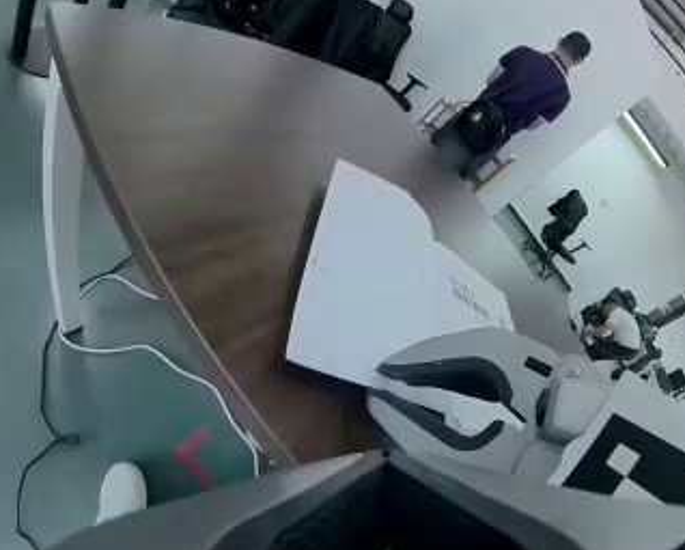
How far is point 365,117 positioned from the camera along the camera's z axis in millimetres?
617

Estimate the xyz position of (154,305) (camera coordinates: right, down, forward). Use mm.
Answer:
(-591, 88, 956)

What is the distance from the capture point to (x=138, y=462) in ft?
2.31

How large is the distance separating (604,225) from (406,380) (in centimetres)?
553.7

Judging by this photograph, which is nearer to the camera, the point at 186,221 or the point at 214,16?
the point at 186,221

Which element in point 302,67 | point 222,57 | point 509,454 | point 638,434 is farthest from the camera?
point 302,67

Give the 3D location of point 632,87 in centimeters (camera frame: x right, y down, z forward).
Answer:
(216.6, -150.5, 175.6)

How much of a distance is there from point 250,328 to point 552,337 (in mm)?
658

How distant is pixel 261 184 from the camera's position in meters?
0.31

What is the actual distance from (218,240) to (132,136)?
0.396 feet

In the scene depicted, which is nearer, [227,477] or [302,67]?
[302,67]

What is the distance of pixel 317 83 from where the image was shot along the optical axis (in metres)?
0.57

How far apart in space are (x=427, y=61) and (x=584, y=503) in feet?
10.10

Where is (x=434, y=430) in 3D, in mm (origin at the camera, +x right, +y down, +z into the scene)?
(49, 85, 161)

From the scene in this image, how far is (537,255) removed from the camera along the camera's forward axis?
4.53 metres

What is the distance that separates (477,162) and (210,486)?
1988mm

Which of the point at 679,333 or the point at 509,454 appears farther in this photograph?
the point at 679,333

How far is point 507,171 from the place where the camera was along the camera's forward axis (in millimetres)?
2457

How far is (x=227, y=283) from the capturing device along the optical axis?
0.23m

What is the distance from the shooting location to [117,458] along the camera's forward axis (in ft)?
2.22

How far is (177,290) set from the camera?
200mm

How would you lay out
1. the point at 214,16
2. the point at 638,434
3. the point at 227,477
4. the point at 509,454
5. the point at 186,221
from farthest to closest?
the point at 214,16
the point at 227,477
the point at 186,221
the point at 509,454
the point at 638,434

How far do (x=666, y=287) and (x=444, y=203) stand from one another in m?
5.80
